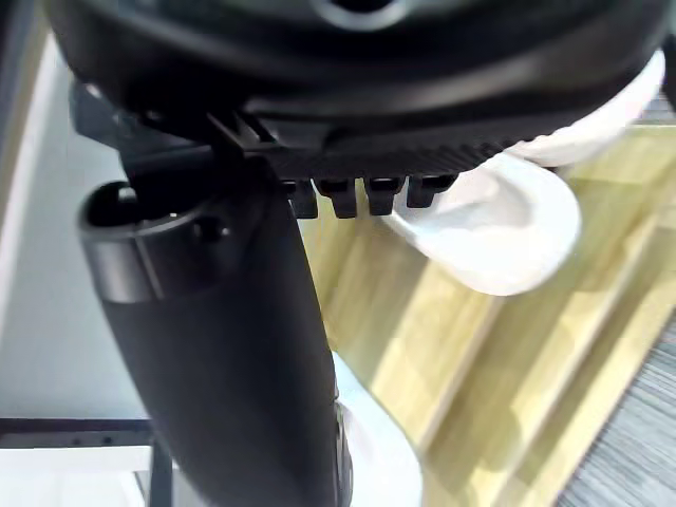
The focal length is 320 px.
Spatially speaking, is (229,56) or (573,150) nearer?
(229,56)

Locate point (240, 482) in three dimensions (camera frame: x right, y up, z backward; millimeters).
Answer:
(-22, -48, -67)

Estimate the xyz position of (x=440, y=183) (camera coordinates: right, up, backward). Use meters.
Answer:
(0.030, 0.023, -0.099)

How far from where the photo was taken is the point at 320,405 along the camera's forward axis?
0.258 feet

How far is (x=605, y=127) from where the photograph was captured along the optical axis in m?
0.159

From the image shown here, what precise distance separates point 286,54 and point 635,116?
19.4cm

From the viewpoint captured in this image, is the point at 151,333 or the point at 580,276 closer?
the point at 151,333

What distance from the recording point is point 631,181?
22.0 centimetres

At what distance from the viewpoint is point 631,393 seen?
468 mm

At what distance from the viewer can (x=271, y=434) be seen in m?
0.066

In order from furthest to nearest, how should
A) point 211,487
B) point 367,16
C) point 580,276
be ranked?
1. point 580,276
2. point 211,487
3. point 367,16

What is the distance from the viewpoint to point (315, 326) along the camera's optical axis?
7.6cm

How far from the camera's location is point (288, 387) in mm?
68

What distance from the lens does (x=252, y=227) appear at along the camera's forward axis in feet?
0.182

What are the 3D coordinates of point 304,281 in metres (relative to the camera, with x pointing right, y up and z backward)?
(-0.009, -0.006, -0.073)

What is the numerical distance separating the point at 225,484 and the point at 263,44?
0.268 feet

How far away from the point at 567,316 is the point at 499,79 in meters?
0.242

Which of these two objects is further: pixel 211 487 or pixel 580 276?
pixel 580 276

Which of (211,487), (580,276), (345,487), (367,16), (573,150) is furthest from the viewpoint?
(580,276)

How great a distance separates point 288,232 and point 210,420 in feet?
0.128

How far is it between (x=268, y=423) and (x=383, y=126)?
0.204 ft

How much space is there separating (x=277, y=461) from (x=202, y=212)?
0.055m

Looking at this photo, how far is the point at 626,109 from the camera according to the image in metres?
0.152
